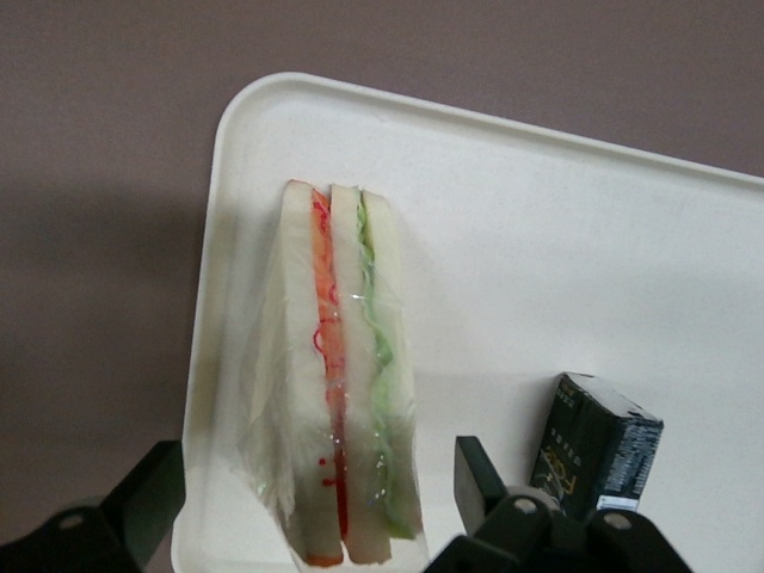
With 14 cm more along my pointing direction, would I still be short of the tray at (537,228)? no
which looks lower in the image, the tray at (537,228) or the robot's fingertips The robot's fingertips are lower in the image.
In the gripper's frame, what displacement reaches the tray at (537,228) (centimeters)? Move the gripper 9 cm to the right, 7 cm up and 8 cm forward.
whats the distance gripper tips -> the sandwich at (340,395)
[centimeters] Distance is 3 cm.
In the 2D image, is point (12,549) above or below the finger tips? In the 2D image, point (12,549) is below the finger tips.
